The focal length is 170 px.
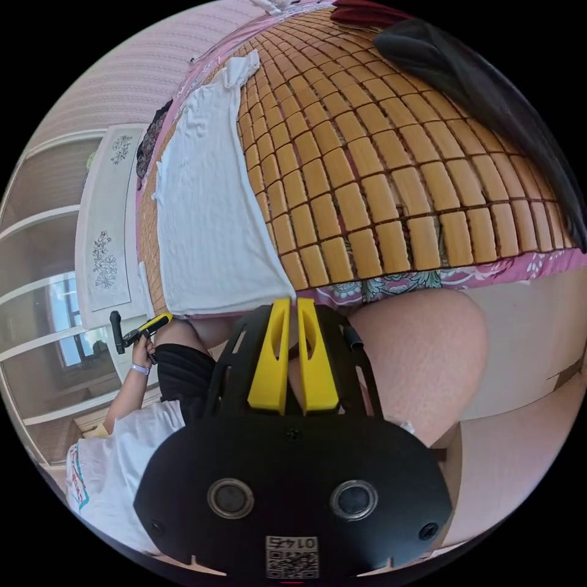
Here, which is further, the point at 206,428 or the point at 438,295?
the point at 438,295

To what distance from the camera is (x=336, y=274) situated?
0.568 feet

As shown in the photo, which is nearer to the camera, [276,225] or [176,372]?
[276,225]

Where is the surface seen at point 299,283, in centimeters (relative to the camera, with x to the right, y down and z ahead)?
(0.8, -1.9, 20.2)

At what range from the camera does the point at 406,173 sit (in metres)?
0.107

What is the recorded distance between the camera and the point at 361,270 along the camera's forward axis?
0.156 metres

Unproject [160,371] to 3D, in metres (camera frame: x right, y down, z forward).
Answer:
(-0.439, 0.238, 0.439)

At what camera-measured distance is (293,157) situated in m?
0.165

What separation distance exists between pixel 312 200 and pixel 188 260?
1.114ft

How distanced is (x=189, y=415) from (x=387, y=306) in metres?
0.399

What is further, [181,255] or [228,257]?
[181,255]

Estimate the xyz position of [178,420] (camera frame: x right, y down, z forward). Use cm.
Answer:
(-22.7, 24.0, 24.5)

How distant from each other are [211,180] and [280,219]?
204mm

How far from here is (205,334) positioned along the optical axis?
70.5 centimetres

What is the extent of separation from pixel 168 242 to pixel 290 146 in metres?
0.481

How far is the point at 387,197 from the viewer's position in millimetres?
124

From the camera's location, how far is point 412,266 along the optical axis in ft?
0.427

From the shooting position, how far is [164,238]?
46.9 centimetres

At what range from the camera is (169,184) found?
419mm

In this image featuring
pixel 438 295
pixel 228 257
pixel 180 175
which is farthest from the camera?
pixel 180 175

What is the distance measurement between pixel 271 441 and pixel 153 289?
41.54 inches

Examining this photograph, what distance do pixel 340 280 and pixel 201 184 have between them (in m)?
0.350

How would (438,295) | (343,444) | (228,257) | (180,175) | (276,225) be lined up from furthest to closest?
(180,175) > (228,257) > (276,225) > (438,295) > (343,444)
